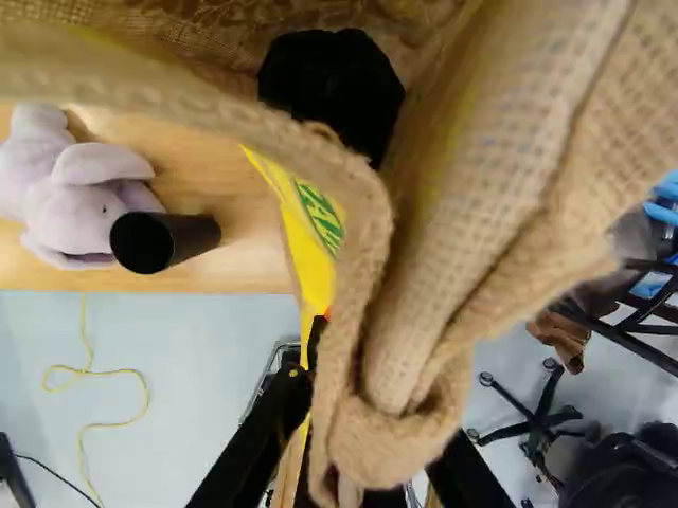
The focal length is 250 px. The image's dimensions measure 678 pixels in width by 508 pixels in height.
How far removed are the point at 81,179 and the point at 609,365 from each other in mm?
2286

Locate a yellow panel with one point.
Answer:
(309, 238)

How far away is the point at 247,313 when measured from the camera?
1263mm

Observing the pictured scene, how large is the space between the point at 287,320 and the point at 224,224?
2.793 feet

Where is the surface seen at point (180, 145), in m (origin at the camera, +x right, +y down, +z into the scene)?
(-0.315, -0.225, 0.474)

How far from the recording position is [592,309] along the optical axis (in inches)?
34.70

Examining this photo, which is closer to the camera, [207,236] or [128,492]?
[207,236]

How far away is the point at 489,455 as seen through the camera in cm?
150.7

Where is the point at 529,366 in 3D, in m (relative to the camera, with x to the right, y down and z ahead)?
(1.006, 0.568, 1.398)

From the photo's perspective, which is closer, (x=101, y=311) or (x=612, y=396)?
(x=101, y=311)

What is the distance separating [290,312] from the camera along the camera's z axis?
49.94 inches

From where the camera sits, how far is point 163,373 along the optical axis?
130.5cm

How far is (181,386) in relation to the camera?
4.351ft

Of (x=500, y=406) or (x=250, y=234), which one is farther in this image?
(x=500, y=406)

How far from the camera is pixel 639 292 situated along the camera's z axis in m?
0.884

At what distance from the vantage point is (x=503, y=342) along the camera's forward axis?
1.351 m

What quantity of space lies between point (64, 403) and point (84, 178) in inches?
68.92

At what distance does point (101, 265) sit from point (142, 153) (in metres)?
0.219
